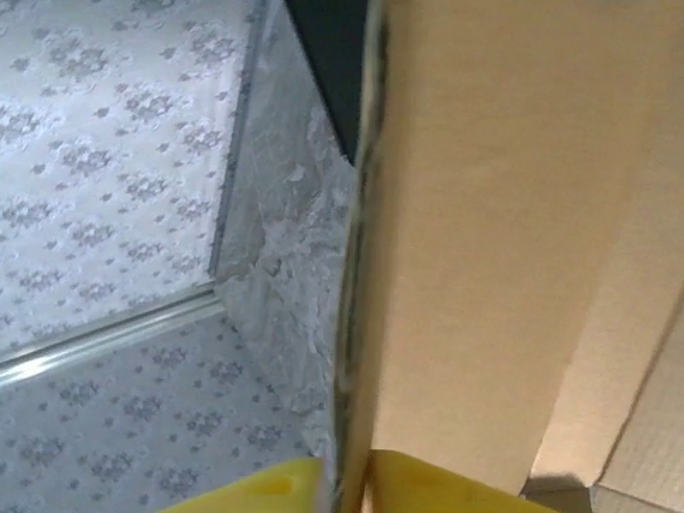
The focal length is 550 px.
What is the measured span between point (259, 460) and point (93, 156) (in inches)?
17.59

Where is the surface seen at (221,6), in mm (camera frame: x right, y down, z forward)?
(-115, -237, 528)

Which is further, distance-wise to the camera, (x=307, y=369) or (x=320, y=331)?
(x=307, y=369)

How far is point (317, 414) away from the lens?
26.94 inches

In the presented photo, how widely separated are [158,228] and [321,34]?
428mm

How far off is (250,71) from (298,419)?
43.8 cm

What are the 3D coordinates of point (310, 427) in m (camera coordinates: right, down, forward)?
(-0.042, 0.223, 0.711)

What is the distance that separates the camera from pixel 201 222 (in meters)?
0.754

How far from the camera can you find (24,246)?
61.1 centimetres

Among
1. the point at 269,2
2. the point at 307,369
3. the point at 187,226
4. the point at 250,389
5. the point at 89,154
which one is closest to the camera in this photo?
the point at 269,2

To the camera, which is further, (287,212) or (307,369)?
(307,369)

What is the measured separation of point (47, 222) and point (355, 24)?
1.433ft

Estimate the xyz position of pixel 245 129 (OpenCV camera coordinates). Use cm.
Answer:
(-10.8, -14.2, 62.1)

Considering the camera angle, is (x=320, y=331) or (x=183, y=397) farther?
(x=183, y=397)

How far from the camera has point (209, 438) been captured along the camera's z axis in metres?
0.752

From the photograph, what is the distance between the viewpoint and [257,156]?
2.021 ft

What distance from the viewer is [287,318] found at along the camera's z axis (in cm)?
67.3

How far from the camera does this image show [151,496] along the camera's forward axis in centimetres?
68.4

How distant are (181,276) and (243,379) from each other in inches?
7.10

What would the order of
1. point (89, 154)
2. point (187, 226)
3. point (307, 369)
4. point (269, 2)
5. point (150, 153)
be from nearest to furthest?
1. point (269, 2)
2. point (89, 154)
3. point (150, 153)
4. point (307, 369)
5. point (187, 226)

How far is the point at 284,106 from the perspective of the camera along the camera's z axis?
54.6 centimetres

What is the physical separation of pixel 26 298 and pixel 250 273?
0.276 metres

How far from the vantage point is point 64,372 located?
29.78 inches
